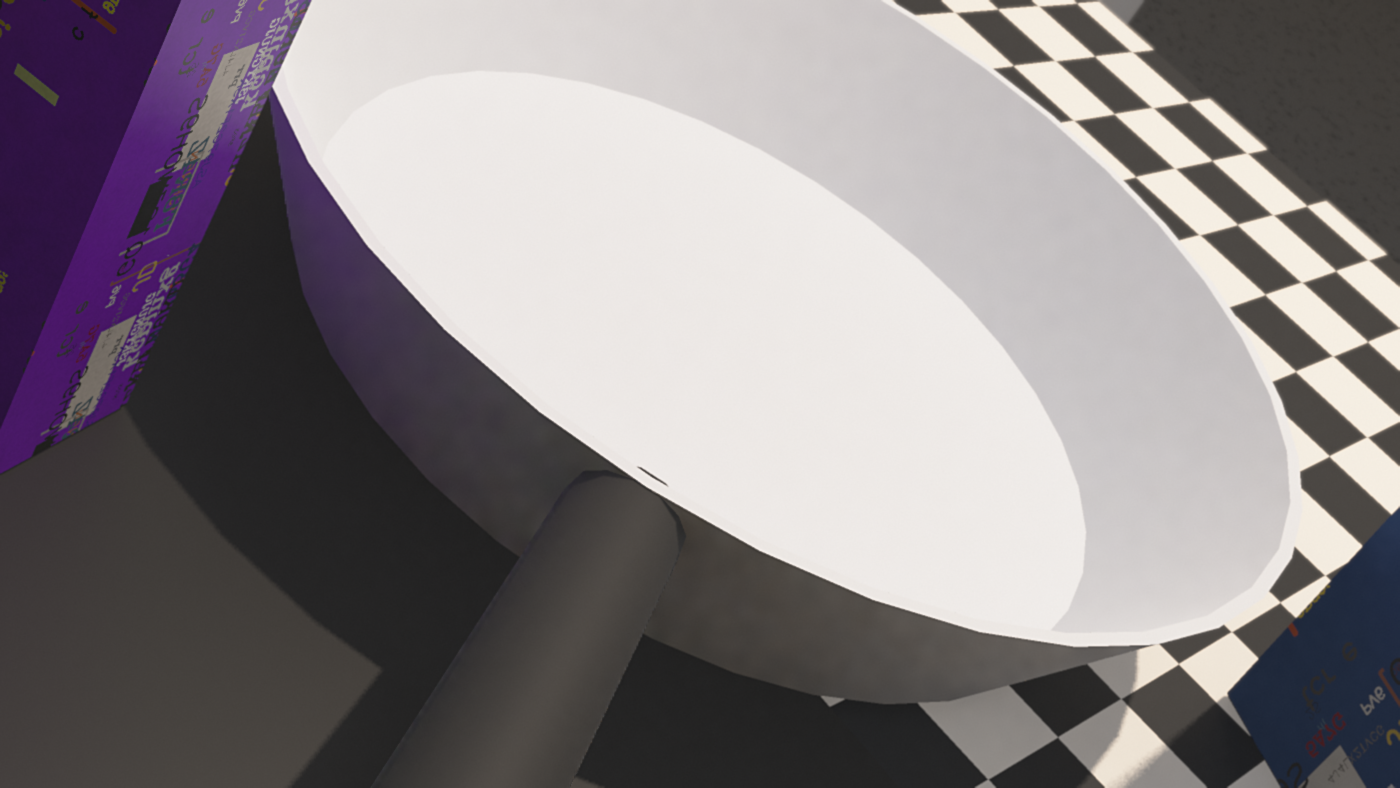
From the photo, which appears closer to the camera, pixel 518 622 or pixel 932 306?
pixel 518 622

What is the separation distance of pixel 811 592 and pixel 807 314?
5.88 inches

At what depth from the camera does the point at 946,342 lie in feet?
1.72

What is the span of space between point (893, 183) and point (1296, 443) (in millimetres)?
135

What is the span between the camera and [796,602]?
14.40 inches

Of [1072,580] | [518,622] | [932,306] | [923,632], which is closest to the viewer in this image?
[518,622]

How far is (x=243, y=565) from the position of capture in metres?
0.36

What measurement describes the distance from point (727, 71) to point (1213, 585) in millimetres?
189

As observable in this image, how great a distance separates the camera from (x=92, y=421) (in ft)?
1.20

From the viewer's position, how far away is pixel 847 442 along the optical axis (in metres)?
0.47

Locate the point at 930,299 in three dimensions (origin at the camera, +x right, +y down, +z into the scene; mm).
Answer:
(56, -23, 535)

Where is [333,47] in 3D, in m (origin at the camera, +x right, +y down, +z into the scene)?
(-0.076, -0.072, 0.457)

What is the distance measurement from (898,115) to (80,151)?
0.28 m

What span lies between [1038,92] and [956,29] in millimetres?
33

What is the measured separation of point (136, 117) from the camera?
304 mm

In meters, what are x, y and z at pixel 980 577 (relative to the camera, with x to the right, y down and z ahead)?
(0.058, 0.038, 0.455)

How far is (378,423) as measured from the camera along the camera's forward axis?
403 mm

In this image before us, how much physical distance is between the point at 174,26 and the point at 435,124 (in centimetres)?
18.8

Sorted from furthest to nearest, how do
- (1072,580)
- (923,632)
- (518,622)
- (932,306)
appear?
(932,306), (1072,580), (923,632), (518,622)

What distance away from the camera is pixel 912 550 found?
45.0 cm

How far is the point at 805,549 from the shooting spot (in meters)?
0.43

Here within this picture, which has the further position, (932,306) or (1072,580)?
(932,306)

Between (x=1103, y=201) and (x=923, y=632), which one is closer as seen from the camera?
(x=923, y=632)
